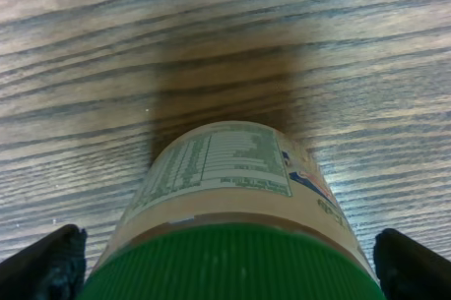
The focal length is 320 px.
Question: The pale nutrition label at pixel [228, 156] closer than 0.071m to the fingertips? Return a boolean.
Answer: True

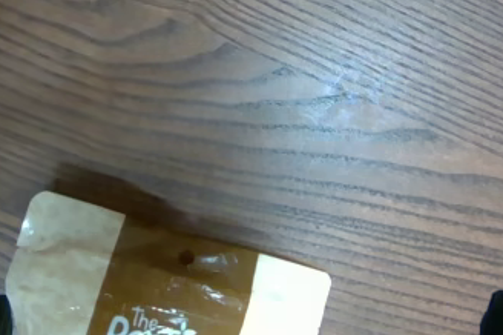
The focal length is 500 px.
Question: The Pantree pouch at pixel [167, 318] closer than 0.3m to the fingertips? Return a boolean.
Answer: True

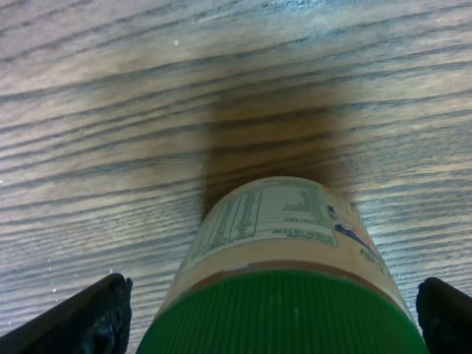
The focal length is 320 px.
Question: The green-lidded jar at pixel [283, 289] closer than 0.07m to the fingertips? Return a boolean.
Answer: True

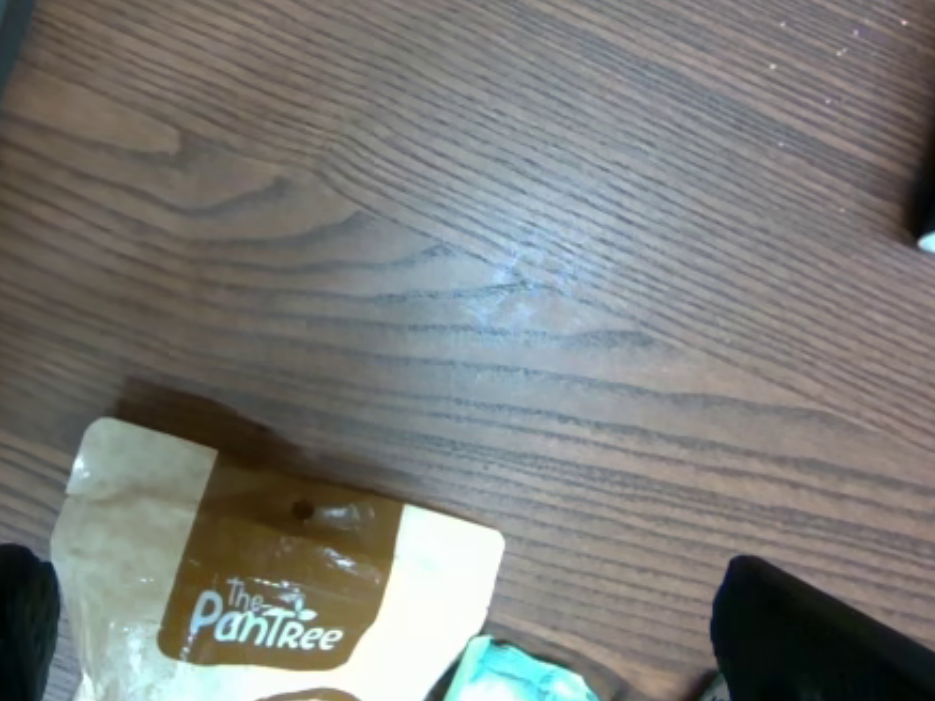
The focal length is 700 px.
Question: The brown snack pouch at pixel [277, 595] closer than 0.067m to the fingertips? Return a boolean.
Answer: False

